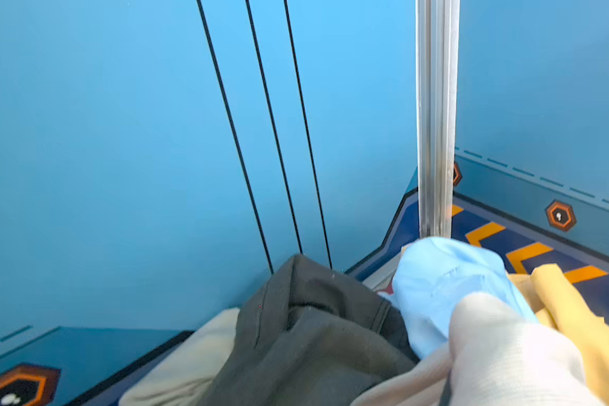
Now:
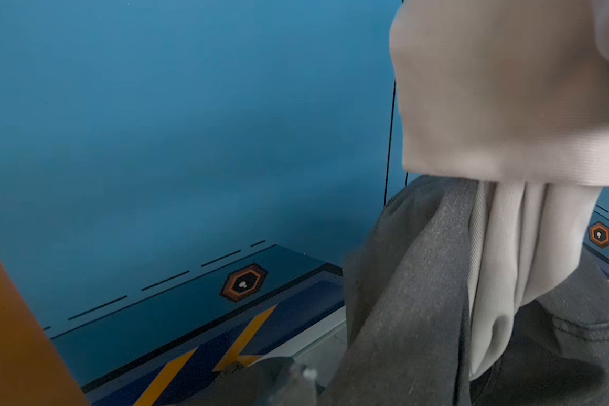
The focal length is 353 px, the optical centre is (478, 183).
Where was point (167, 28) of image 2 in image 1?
out of view
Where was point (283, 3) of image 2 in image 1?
out of view
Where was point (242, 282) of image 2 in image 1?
[8, 396]
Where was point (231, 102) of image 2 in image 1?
out of view
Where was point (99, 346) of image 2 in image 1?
out of view
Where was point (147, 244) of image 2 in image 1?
out of view
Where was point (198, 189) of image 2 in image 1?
out of view
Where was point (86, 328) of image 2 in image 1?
out of view
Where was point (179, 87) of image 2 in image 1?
out of view
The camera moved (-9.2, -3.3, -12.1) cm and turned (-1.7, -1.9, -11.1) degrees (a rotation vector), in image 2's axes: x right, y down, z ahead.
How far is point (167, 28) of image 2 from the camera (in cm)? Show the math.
In image 1: out of view, so can't triangulate
Depth by eye ≈ 24.6 cm
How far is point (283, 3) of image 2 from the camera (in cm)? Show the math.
In image 1: out of view, so can't triangulate
Depth by eye ≈ 29.4 cm
